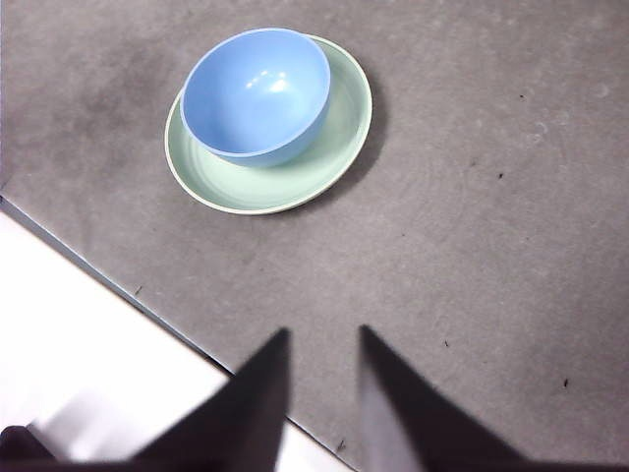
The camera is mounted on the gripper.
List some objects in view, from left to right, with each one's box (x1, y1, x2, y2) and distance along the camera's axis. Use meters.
light green plate: [165, 36, 372, 214]; 0.424 m
blue bowl: [181, 29, 330, 167]; 0.435 m

